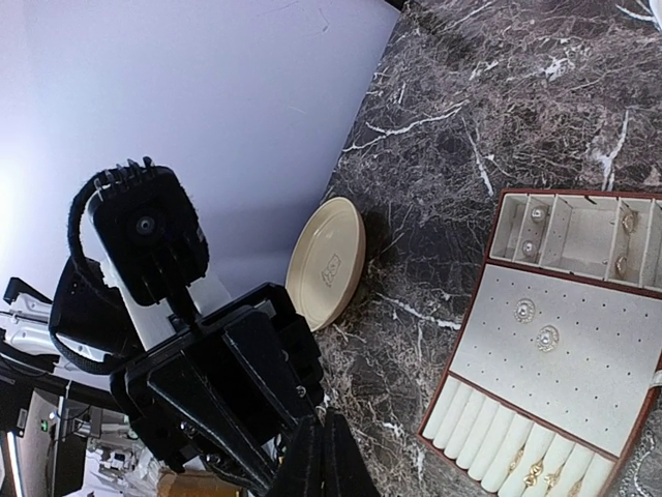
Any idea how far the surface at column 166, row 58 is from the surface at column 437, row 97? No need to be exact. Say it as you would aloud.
Forty-five centimetres
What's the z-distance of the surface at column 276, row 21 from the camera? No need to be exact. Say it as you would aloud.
Fifty-six centimetres
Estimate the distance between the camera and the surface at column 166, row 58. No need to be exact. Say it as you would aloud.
Fifty-one centimetres
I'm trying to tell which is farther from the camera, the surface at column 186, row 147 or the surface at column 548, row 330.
The surface at column 186, row 147
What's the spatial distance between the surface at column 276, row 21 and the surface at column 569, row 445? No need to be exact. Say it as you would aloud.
Seventy-one centimetres
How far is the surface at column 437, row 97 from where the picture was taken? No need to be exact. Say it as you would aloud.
Forty-one centimetres
